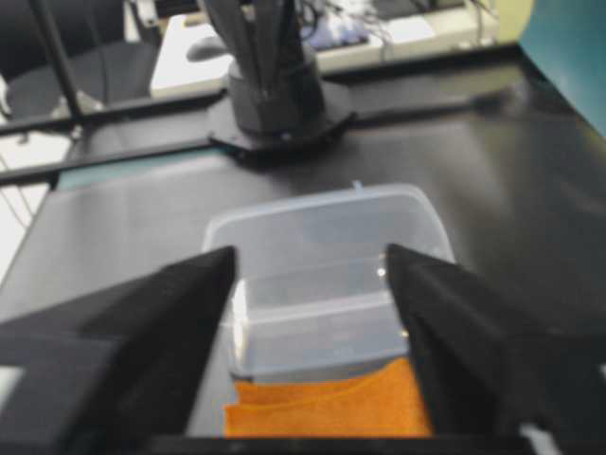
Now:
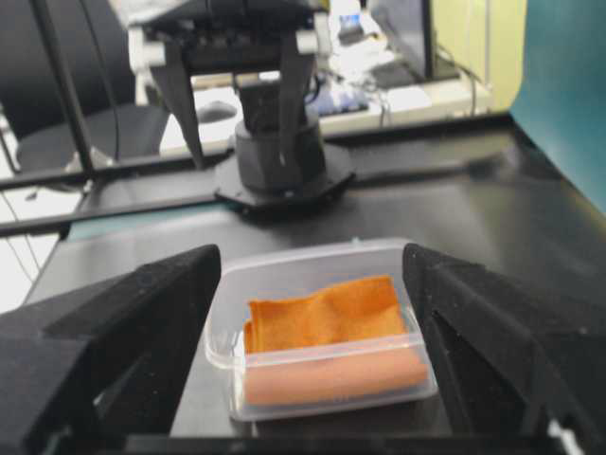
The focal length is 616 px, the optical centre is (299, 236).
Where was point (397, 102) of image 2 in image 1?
[399, 34]
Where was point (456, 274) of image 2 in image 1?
on the gripper
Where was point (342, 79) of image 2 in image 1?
[340, 10]
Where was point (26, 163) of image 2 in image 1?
[17, 108]
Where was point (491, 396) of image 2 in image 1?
on the gripper
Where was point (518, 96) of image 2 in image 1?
[527, 26]
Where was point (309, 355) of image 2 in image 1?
[310, 310]
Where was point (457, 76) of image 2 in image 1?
[462, 4]
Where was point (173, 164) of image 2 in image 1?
[165, 106]
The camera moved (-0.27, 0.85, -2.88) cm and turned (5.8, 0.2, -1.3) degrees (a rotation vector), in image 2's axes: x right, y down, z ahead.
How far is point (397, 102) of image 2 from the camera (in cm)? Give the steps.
In image 1: (399, 34)
Lens distortion: small
Corrected for the turn = (399, 34) rotated by (-5.8, -0.2, 1.3) degrees = (398, 103)
Shift in x = 398 − 397 = 1 px, too small to triangulate
Depth ≈ 119.3 cm
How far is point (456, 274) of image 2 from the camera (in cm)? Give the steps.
In image 1: it moves with the camera, so can't triangulate
Depth ≈ 11.9 cm
